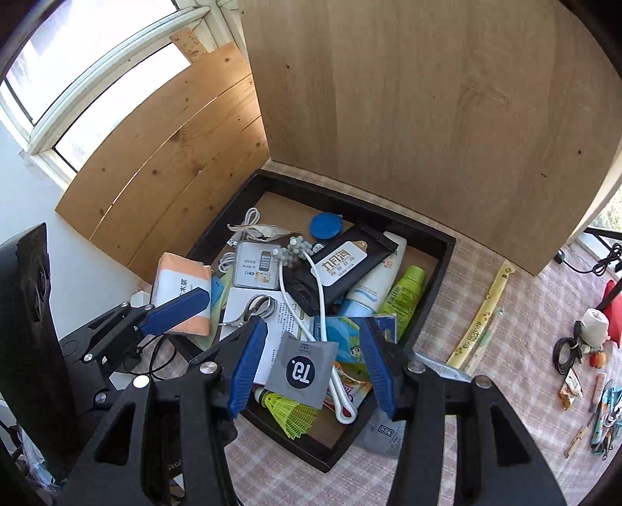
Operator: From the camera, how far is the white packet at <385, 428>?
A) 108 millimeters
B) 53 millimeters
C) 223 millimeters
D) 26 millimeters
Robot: C)
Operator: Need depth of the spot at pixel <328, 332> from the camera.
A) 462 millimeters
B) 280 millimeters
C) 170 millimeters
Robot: B)
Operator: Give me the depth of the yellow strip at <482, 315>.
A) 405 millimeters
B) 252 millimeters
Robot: B)
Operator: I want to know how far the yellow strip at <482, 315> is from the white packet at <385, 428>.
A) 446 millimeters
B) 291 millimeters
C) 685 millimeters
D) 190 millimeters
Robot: D)
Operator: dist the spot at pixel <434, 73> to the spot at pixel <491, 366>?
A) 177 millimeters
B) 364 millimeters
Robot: B)
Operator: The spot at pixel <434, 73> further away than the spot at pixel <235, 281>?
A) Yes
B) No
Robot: B)
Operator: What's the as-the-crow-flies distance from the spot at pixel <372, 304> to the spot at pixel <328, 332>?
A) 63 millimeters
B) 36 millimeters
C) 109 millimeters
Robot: A)
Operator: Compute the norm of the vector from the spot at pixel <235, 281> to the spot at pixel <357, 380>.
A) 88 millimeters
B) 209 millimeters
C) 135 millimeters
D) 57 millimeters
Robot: B)
